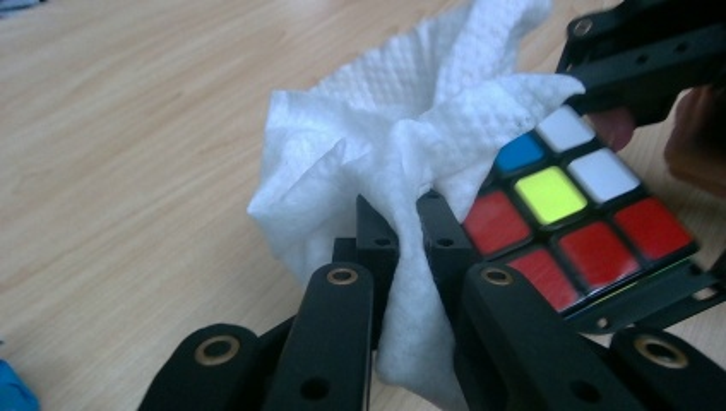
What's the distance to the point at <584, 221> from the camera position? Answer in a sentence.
The camera sees the point at <584, 221> at a depth of 10 cm.
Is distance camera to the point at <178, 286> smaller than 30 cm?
yep
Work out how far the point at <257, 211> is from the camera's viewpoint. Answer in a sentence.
The photo places the point at <257, 211> at a depth of 12 cm.
